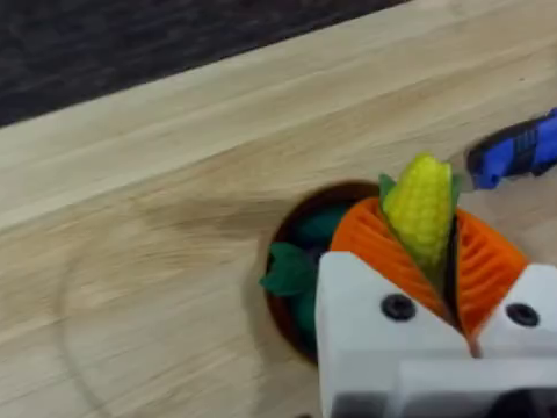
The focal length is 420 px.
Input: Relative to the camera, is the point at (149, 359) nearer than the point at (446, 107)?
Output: Yep
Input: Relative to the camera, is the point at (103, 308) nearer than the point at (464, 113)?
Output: Yep
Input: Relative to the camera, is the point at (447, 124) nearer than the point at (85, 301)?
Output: Nope
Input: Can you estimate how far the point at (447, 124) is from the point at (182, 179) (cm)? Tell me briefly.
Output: About 27.5 cm.
